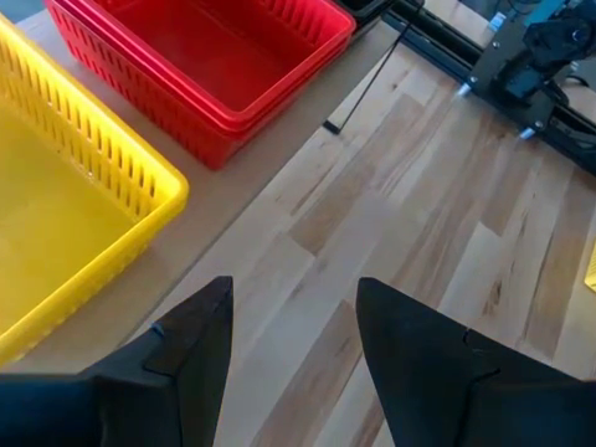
Given point x=375, y=257 and point x=176, y=165, return the one closer to the camera. Answer in a sentence. I'd say point x=176, y=165.
Distance of point x=518, y=56 from the lens? Tell me briefly. Somewhere near 58.2 cm.
Which one is deeper in the image, point x=422, y=34 or point x=137, y=324? Tell me briefly. Point x=422, y=34.
Now find how far point x=522, y=27 is from point x=176, y=165. Answer in a sentence. It's about 65.9 cm.
